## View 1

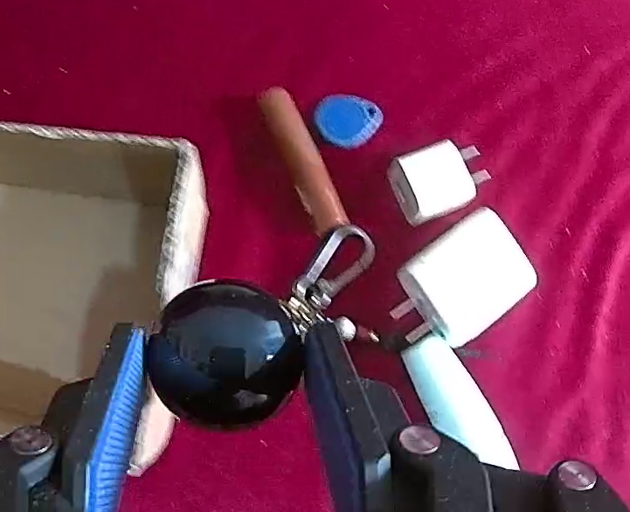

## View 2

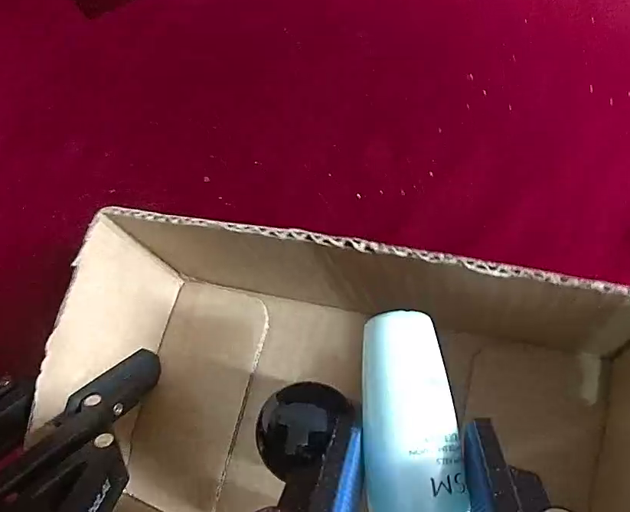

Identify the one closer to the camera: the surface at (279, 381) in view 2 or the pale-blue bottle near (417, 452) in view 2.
the pale-blue bottle near (417, 452) in view 2
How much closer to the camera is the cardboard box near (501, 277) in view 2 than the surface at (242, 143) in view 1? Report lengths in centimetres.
13.9 centimeters
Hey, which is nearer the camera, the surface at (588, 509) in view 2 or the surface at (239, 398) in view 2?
the surface at (588, 509) in view 2
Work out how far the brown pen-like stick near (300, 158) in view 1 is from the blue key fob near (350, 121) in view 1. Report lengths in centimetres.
3.7 centimeters
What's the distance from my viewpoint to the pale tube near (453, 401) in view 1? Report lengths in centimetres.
22.1 centimeters
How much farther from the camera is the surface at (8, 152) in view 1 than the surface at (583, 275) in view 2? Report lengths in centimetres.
2.6 centimeters
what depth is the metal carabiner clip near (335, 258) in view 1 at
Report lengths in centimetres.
25.1 centimeters
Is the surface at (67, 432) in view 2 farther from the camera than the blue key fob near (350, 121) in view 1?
no
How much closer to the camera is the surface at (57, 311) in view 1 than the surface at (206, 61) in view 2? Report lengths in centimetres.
8.0 centimeters
